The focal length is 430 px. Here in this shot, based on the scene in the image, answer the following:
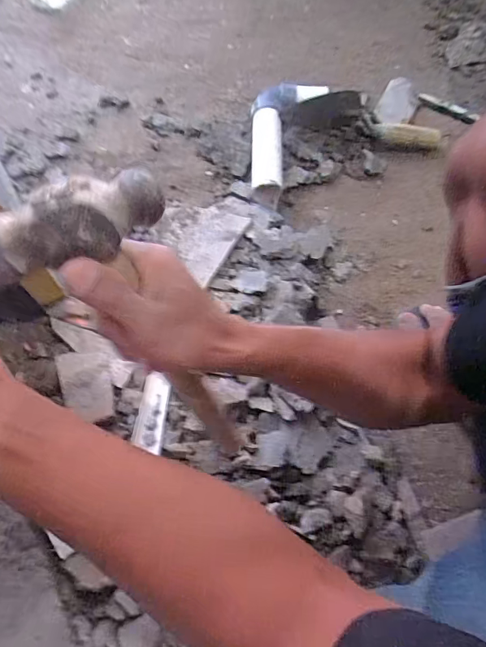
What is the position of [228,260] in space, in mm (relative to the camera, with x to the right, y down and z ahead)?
(-21, -93, 629)

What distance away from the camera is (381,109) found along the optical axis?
0.762 m

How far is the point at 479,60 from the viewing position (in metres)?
0.816

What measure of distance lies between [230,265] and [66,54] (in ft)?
1.862

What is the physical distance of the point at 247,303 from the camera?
0.585 meters

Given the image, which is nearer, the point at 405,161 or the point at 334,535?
the point at 334,535

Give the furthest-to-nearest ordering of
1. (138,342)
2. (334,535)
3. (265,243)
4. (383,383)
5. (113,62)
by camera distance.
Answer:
(113,62) → (265,243) → (334,535) → (383,383) → (138,342)

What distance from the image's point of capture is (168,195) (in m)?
0.701

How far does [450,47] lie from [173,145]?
1.914 ft

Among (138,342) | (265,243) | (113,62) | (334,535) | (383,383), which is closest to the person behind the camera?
(138,342)

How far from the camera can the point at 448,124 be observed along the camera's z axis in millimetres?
777

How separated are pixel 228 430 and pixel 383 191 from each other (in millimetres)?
496

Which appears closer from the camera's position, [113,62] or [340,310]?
[340,310]

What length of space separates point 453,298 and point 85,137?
0.636 metres

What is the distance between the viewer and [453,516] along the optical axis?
1.847 feet

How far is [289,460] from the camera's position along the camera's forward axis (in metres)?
0.514

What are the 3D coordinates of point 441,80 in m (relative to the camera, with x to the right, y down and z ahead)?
(0.376, -0.461, 0.806)

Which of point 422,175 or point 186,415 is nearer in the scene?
point 186,415

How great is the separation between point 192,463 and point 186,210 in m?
0.385

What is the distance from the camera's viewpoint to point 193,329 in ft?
0.877

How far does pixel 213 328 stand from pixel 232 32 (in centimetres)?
81.5

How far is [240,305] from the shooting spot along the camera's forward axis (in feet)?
1.912

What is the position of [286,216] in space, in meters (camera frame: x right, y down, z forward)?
(0.071, -0.173, 0.689)
